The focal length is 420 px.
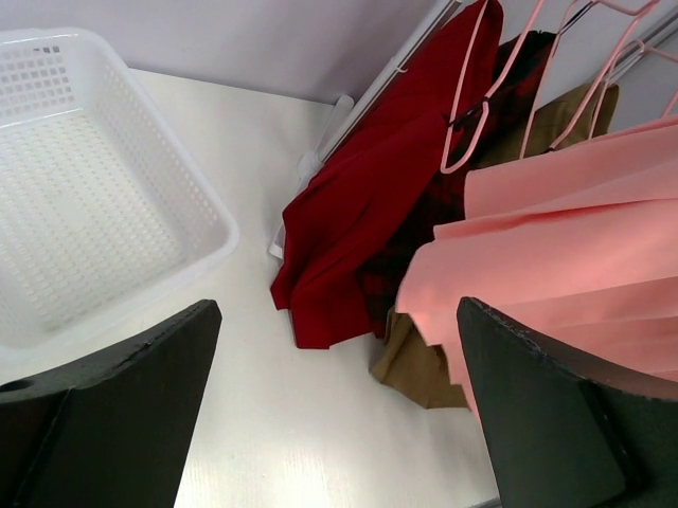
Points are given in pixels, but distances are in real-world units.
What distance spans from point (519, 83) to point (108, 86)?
554 mm

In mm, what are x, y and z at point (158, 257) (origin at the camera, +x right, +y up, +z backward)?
(-242, 0, -540)

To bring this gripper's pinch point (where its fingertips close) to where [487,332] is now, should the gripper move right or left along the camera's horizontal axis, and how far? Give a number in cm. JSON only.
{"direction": "right", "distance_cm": 4.4}

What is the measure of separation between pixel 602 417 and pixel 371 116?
0.55 meters

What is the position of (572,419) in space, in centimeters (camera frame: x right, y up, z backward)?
(4.3, -3.0, -7.7)

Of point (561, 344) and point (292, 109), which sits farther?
point (292, 109)

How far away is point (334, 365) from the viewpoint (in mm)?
585

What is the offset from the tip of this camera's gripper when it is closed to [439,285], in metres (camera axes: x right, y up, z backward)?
(0.075, -0.003, -0.164)

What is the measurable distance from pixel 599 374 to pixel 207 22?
65.5 centimetres

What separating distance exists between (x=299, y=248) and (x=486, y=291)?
327 millimetres

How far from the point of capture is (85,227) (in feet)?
1.70

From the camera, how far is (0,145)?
20.09 inches

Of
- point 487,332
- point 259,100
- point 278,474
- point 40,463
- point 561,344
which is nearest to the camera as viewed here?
point 40,463

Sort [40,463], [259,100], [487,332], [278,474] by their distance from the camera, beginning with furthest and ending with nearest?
1. [259,100]
2. [278,474]
3. [487,332]
4. [40,463]

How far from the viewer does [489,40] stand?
525 mm

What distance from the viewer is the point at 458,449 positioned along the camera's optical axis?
61.6cm

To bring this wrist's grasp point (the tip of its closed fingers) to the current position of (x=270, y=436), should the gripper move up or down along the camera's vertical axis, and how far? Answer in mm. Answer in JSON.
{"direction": "down", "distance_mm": 205}

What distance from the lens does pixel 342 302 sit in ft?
2.01

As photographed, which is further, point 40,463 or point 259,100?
point 259,100

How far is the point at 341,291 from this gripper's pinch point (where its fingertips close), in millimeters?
469

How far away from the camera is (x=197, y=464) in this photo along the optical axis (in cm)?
46.7

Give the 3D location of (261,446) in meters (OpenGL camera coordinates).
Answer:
(-0.100, -0.231, -0.504)

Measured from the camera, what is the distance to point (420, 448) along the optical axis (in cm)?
59.1

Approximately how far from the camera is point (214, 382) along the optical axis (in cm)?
50.9

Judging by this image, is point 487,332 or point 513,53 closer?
point 487,332

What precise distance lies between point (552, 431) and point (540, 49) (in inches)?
23.74

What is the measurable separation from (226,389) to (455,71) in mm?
501
